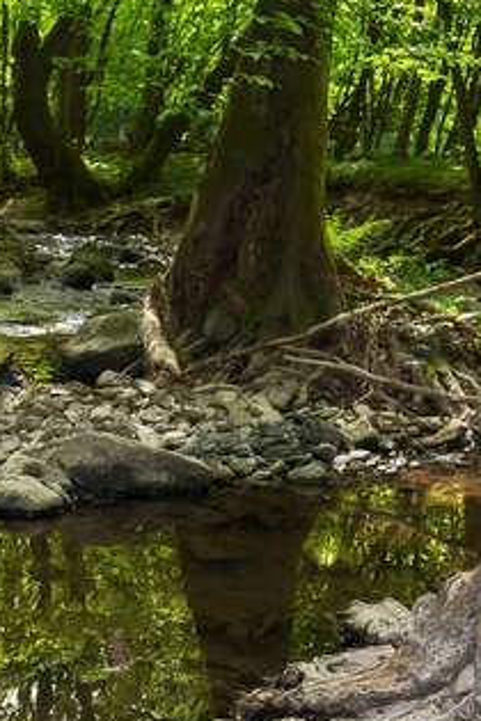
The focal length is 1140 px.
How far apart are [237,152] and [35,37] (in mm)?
12676

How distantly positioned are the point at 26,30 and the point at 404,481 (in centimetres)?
1557

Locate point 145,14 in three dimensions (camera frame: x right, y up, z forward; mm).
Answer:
(-2274, 8089, 27807)

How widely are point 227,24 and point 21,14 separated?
8.45 m

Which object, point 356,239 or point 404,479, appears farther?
point 356,239

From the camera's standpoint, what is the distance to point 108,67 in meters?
26.3

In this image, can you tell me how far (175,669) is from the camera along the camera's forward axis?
5.39 meters

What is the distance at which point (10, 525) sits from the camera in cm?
745

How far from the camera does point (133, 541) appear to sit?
24.1 ft

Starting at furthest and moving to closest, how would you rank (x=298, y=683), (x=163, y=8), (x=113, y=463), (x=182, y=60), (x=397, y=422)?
(x=163, y=8)
(x=182, y=60)
(x=397, y=422)
(x=113, y=463)
(x=298, y=683)

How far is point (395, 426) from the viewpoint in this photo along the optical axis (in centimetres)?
1038

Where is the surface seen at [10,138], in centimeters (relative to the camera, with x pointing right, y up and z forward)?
(-753, 722, 3776)

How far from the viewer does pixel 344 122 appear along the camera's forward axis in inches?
1241

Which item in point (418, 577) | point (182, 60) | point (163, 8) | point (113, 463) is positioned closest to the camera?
point (418, 577)

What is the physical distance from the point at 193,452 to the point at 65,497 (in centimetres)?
149

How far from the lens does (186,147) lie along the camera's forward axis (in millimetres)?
30147

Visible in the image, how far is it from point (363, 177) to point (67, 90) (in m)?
8.67

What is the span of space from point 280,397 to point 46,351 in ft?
11.9

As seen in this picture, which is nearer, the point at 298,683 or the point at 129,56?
the point at 298,683

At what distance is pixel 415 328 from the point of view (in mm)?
11223

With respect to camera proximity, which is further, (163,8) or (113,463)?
(163,8)

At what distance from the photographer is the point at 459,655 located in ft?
14.8

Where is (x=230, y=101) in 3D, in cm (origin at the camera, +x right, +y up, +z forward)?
(-11, 239, 1098)
